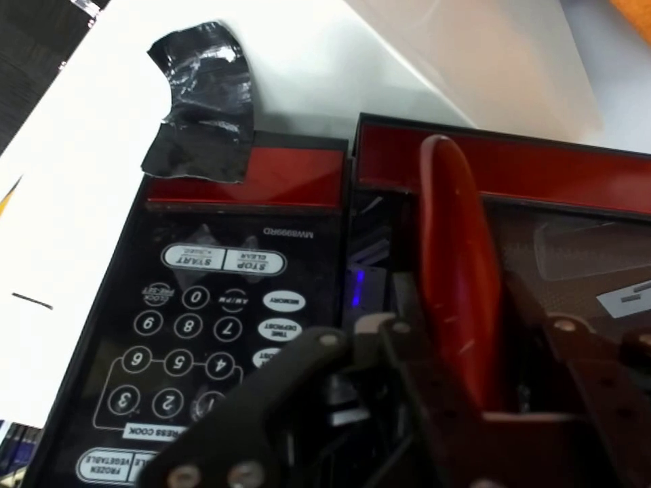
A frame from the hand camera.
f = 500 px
Prompt: Guess how far the control panel at (212, 379) is from the lens.
a: 20.9 centimeters
b: 36.6 centimeters
c: 64.0 centimeters
Response: a: 20.9 centimeters

Prompt: Ranking the point at (62, 345) and the point at (296, 65) by distance from the camera, which comes out farther?
a: the point at (296, 65)
b: the point at (62, 345)
Response: b: the point at (62, 345)

Prompt: From the camera's point of view, is the point at (99, 368) more than 10 centimeters away?
a: No
b: Yes
Response: b: Yes

Prompt: Looking at this photo, what's the depth of the point at (405, 137)?
a: 23.0 centimeters
b: 43.1 centimeters
c: 12.3 centimeters
d: 6.6 centimeters
Response: a: 23.0 centimeters

Prompt: the point at (28, 323) or the point at (360, 182) nearer to camera
a: the point at (360, 182)
b: the point at (28, 323)
Response: a: the point at (360, 182)

Prompt: camera to the point at (479, 140) distance pls
a: 23.9 centimeters
b: 47.1 centimeters
Response: a: 23.9 centimeters

